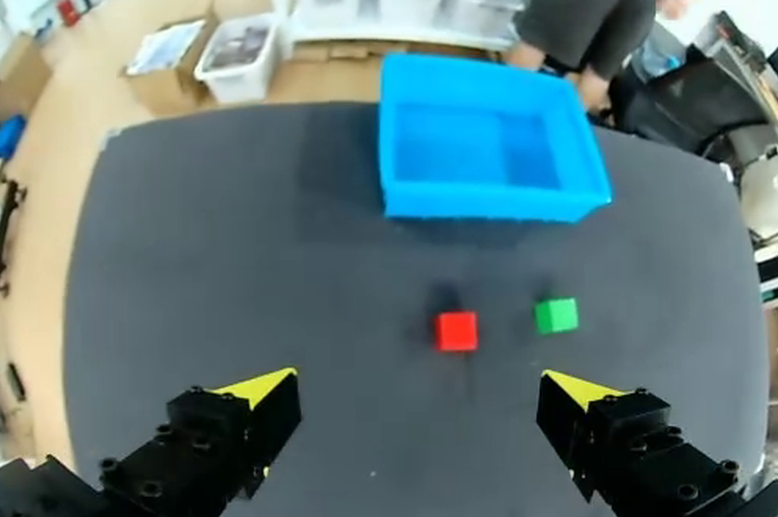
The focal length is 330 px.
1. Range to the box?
364mm
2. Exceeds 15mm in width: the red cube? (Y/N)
Y
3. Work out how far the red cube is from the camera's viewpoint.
273mm
